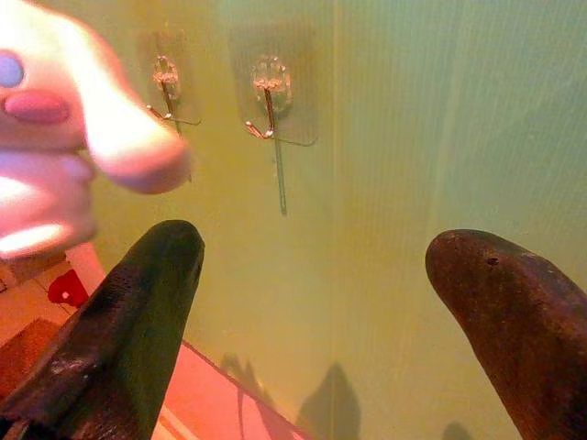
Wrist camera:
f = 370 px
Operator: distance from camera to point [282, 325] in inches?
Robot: approx. 11.5 inches
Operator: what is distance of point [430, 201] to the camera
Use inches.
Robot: approx. 6.4 inches
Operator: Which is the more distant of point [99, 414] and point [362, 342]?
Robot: point [362, 342]
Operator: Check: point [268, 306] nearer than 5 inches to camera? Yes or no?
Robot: no
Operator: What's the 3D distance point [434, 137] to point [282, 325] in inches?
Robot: approx. 7.7 inches
